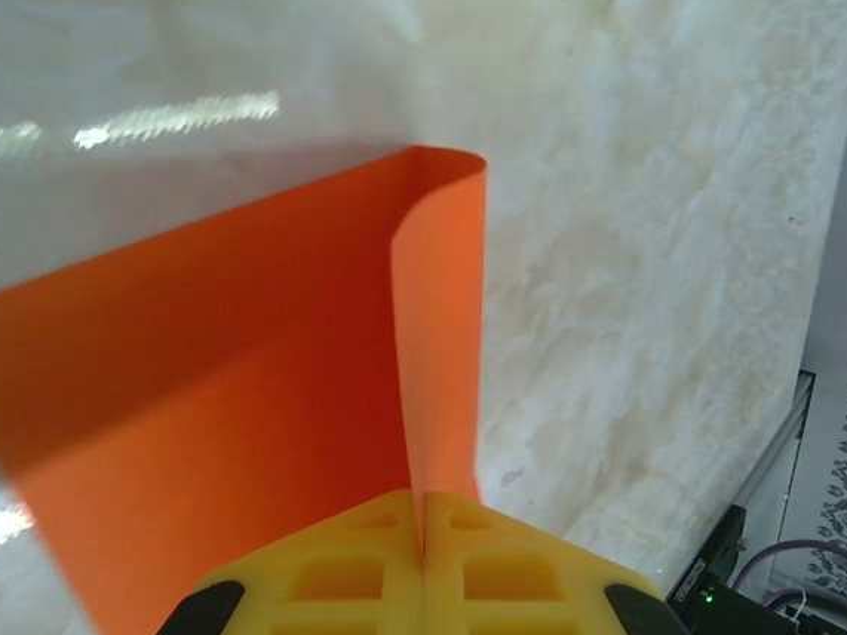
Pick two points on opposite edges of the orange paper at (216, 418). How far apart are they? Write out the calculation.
Real span ≈ 11.0 cm
Opposite edges: (18, 490), (479, 325)
Apparent span = √((479 − 18)² + (490 − 325)²) = 490 px
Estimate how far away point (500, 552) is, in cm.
7.2
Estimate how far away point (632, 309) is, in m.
0.239
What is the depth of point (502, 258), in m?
0.167
